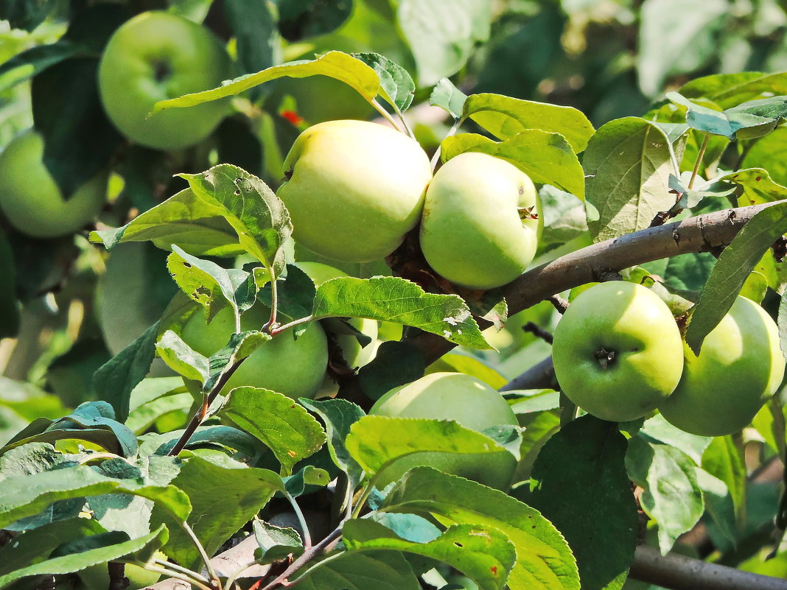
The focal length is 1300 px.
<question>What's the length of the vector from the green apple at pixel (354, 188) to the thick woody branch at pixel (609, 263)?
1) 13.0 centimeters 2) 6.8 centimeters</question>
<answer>1) 13.0 centimeters</answer>
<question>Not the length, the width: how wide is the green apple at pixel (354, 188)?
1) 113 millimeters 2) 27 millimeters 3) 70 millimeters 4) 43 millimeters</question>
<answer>3) 70 millimeters</answer>
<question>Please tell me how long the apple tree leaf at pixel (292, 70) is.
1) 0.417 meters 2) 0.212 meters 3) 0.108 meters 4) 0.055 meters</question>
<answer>3) 0.108 meters</answer>
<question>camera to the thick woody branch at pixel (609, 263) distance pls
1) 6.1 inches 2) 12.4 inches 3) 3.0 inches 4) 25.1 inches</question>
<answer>4) 25.1 inches</answer>
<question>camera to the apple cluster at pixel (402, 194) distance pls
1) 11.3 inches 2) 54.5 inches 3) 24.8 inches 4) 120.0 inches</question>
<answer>3) 24.8 inches</answer>
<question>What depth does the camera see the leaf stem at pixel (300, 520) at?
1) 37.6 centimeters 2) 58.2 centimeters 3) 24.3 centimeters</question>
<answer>2) 58.2 centimeters</answer>
